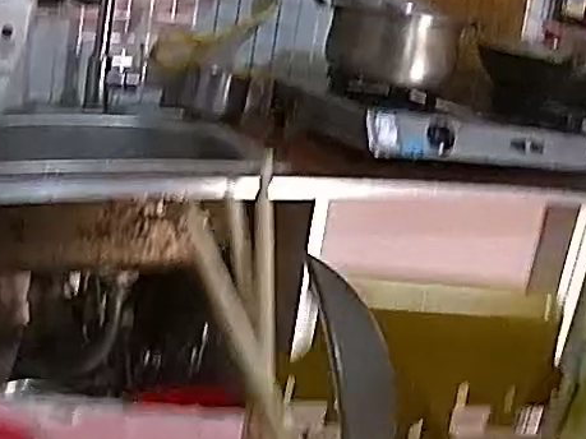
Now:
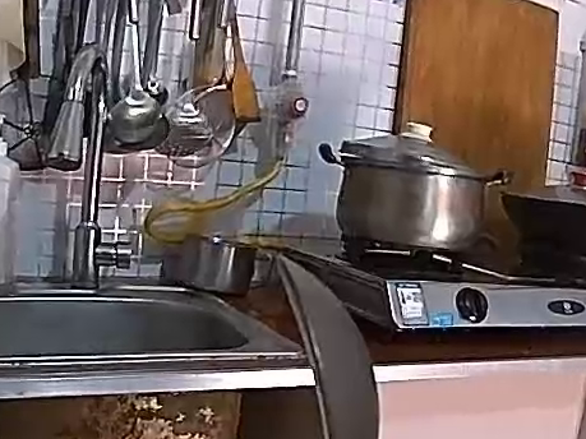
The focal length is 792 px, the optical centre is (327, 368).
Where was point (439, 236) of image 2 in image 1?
[416, 75]
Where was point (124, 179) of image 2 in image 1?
[132, 15]
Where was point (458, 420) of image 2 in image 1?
[424, 237]
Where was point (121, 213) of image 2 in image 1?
[129, 45]
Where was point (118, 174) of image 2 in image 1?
[126, 10]
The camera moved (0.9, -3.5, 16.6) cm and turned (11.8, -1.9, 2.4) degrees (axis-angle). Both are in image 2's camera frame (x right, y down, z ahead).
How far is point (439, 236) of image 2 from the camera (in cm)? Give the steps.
Match in image 1: (416, 75)
Lens distortion: too large to triangulate
Depth: about 123.3 cm
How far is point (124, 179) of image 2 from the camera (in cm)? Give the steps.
Match in image 1: (132, 15)
Lens distortion: too large to triangulate
Depth: about 131.9 cm
